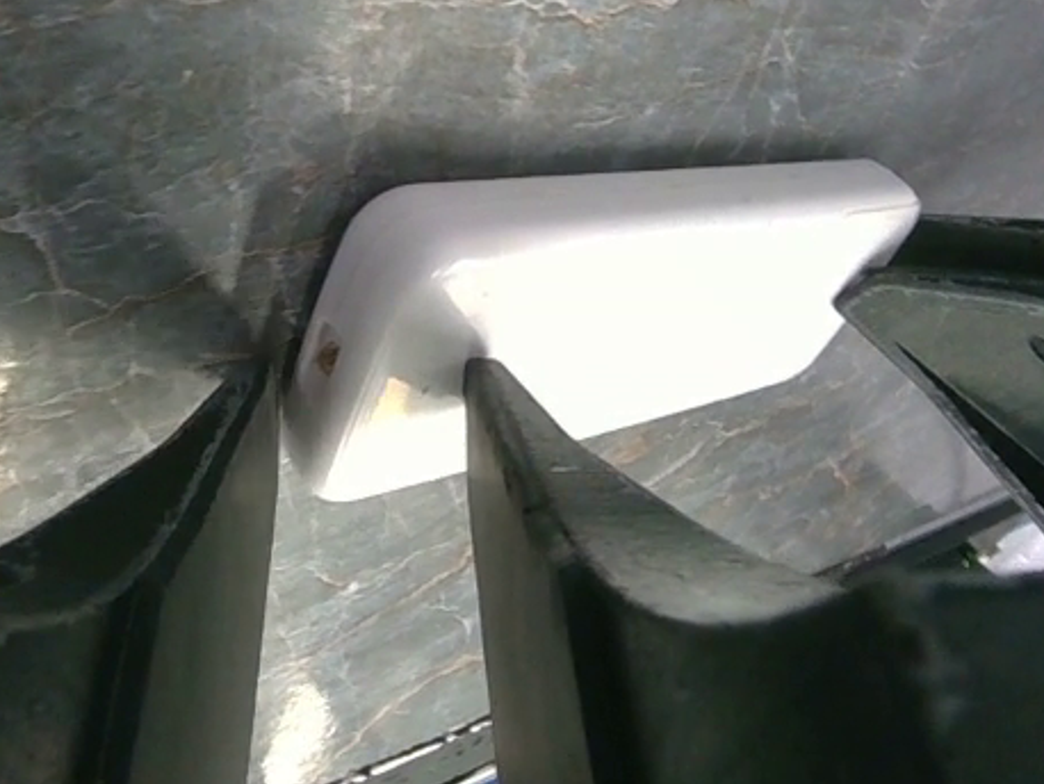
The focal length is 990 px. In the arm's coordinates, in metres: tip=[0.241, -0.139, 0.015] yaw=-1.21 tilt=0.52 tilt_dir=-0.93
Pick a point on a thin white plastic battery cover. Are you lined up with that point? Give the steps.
Thin white plastic battery cover: pixel (646, 283)
Spot straight below the gripper: (370, 376)
Gap right in the image ≈ 0.046 m
Gap up in the image ≈ 0.004 m
Image right, in the arm's axes = (cos(yaw), sin(yaw)) = (cos(-1.21), sin(-1.21)) = (0.353, -0.936)
Image up, in the arm's axes = (-sin(yaw), cos(yaw)) = (0.936, 0.353)
Move = gap right × image right + gap up × image up = 0.046 × (0.353, -0.936) + 0.004 × (0.936, 0.353) = (0.020, -0.042) m
Target = tip + move = (0.241, -0.139) + (0.020, -0.042) = (0.261, -0.181) m
Length of the move = √(0.020² + (-0.042)²) = 0.047 m
Lined up (within 0.02 m)? 0.047 ≥ 0.02, so no
